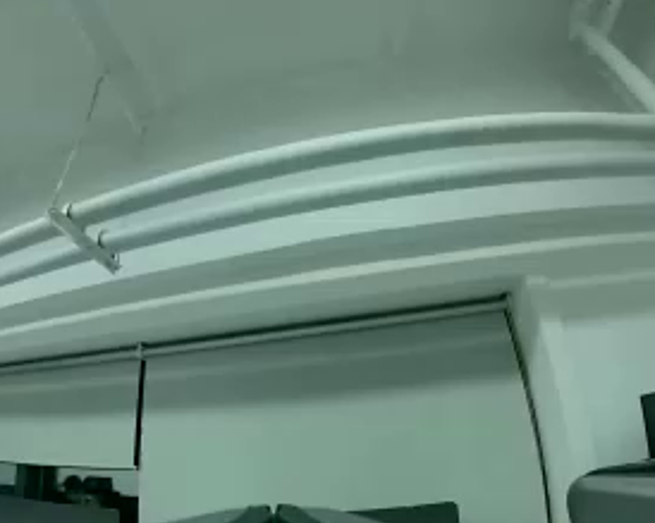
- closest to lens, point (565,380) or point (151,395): Point (565,380).
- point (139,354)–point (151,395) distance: 0.23 metres.
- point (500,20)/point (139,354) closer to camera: Point (139,354).
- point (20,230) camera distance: 1.18 metres.
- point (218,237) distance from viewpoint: 1.57 metres.
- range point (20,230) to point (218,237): 0.85 metres.
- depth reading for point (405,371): 1.48 metres.
